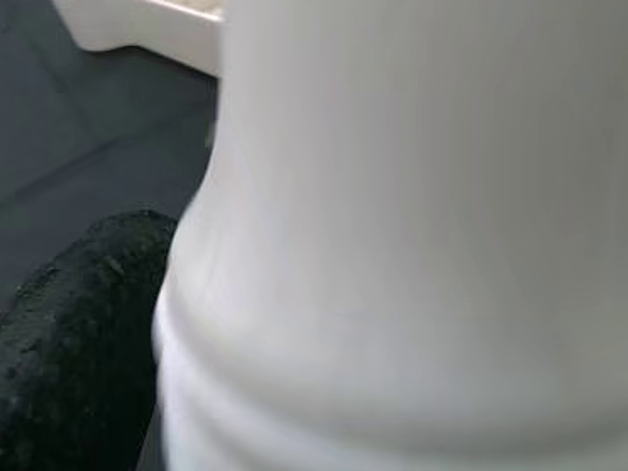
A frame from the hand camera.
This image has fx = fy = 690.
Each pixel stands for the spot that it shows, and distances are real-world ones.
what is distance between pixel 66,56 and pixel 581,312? 405 millimeters.
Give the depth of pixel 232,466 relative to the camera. 63 millimeters.
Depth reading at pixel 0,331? 66 millimeters.
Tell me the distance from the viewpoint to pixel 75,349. 66 millimeters.
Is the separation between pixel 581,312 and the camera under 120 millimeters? Yes.
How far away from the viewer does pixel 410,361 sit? 58 millimeters.
